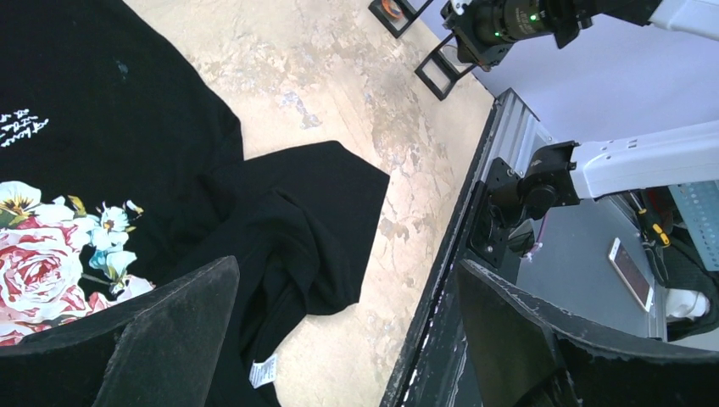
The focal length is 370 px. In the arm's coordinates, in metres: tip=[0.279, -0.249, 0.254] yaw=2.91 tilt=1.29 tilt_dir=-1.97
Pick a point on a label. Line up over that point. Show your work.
Label: pixel (263, 372)
Going straight down, the gripper lands at: (227, 320)
Offset right in the image ≈ 0.034 m
Offset up in the image ≈ -0.044 m
Image right, in the arm's axes = (cos(yaw), sin(yaw)) = (cos(2.91), sin(2.91)) = (-0.973, 0.230)
Image up, in the arm's axes = (-sin(yaw), cos(yaw)) = (-0.230, -0.973)
Move = offset right * image right + offset up * image up = 0.034 * (-0.973, 0.230) + (-0.044) * (-0.230, -0.973) = (-0.023, 0.051) m
Target = tip + move = (0.279, -0.249) + (-0.023, 0.051) = (0.256, -0.198) m
Length of the move = sqrt((-0.023)^2 + 0.051^2) = 0.056 m
Already lined up (within 0.02 m)? 0.056 >= 0.02, so no
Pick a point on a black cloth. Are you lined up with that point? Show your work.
Black cloth: pixel (120, 135)
Going straight down, the gripper lands at: (227, 320)
Offset right in the image ≈ -0.122 m
Offset up in the image ≈ 0.158 m
Image right, in the arm's axes = (cos(yaw), sin(yaw)) = (cos(2.91), sin(2.91)) = (-0.973, 0.230)
Image up, in the arm's axes = (-sin(yaw), cos(yaw)) = (-0.230, -0.973)
Move = offset right * image right + offset up * image up = -0.122 * (-0.973, 0.230) + 0.158 * (-0.230, -0.973) = (0.082, -0.182) m
Target = tip + move = (0.279, -0.249) + (0.082, -0.182) = (0.361, -0.431) m
Length of the move = sqrt(0.082^2 + (-0.182)^2) = 0.200 m
Lined up (within 0.02 m)? 0.200 >= 0.02, so no
